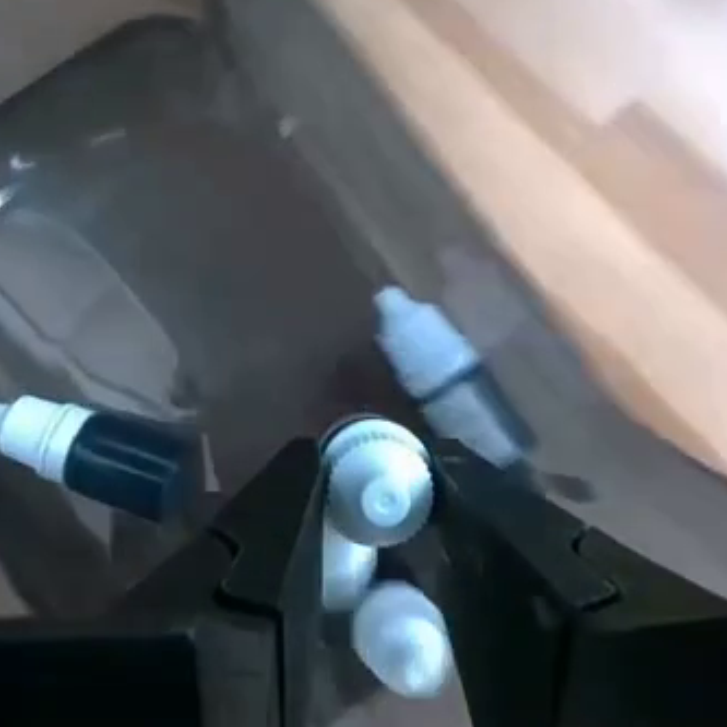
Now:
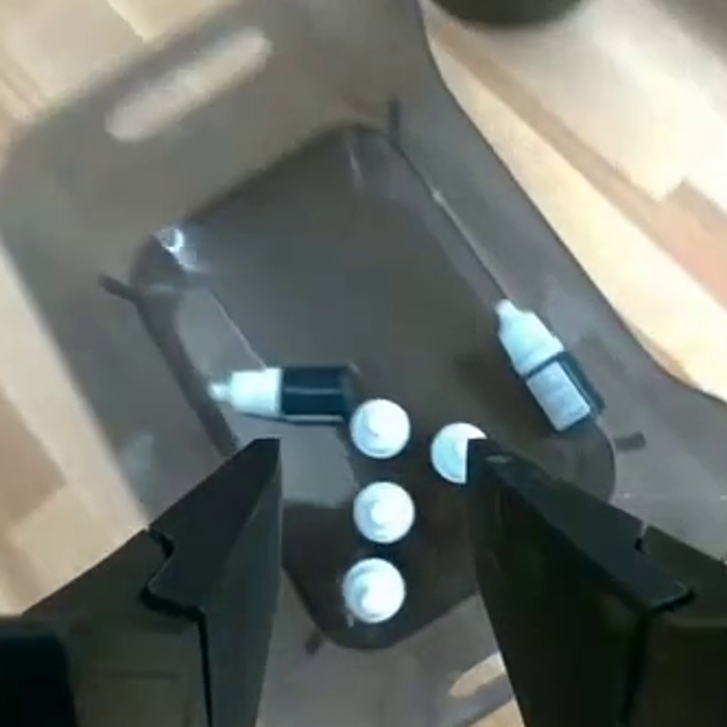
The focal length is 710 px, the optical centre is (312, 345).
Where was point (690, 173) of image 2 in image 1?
[644, 91]
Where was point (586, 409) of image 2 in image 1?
[509, 452]
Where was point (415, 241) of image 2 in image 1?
[260, 195]
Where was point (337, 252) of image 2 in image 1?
[145, 215]
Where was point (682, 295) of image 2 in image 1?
[631, 265]
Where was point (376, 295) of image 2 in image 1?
[206, 279]
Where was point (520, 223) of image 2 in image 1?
[410, 166]
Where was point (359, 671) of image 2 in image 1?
out of view
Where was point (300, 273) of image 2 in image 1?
[91, 250]
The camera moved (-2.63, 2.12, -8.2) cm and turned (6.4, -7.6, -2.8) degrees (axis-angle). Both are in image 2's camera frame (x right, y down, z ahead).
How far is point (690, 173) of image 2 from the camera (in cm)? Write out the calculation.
Same point in image 1: (644, 91)
Lens distortion: small
Without the rotation = (644, 91) rotated by (-6.4, 7.6, 2.8) degrees = (764, 181)
Parallax in x = 764 - 690 = 74 px
Pixels from centre = 764 - 312 = 452 px
Depth = (focal length * move right - pixels from centre * move ahead) / parallax = (710 * (-2.63) - 452 * (-8.2)) / 74 = (-1867.3 - (-3706.4)) / 74 = 1839.1 / 74 = 24.9 cm
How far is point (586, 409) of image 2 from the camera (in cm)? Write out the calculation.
Same point in image 1: (509, 452)
Lens distortion: small
Without the rotation = (509, 452) rotated by (-6.4, 7.6, 2.8) degrees = (613, 555)
Parallax in y = 555 - 409 = 146 px
Pixels from centre = 555 - 345 = 210 px
Depth = (focal length * move down - pixels from centre * move ahead) / parallax = (710 * 2.12 - 210 * (-8.2)) / 146 = (1505.2 - (-1722)) / 146 = 3227.2 / 146 = 22.1 cm
